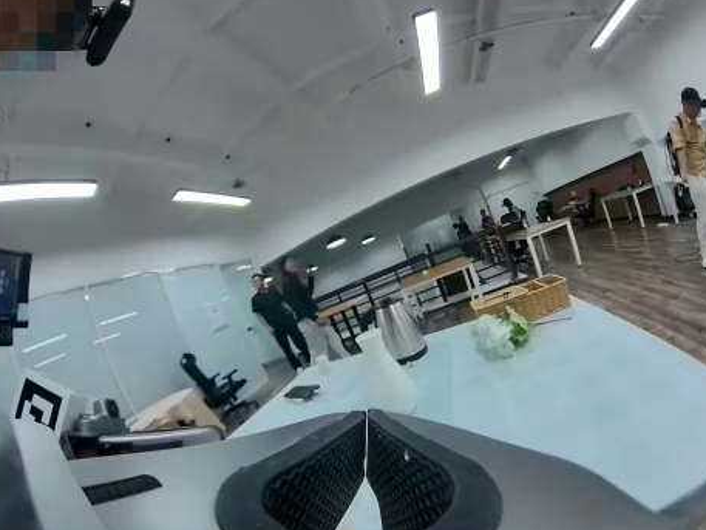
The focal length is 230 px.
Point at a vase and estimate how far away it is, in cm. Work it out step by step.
Location: (391, 390)
Endpoints: (362, 376), (404, 369)
Size in the image = √((404 - 362)² + (376 - 369)²) = 43 px
Real size ≈ 9.4 cm
Depth = focal length × real size / size in the image = 230 × 9.4 / 43 = 50.3 cm
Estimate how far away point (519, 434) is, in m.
0.299
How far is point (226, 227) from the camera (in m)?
4.154
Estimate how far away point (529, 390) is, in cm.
38.3
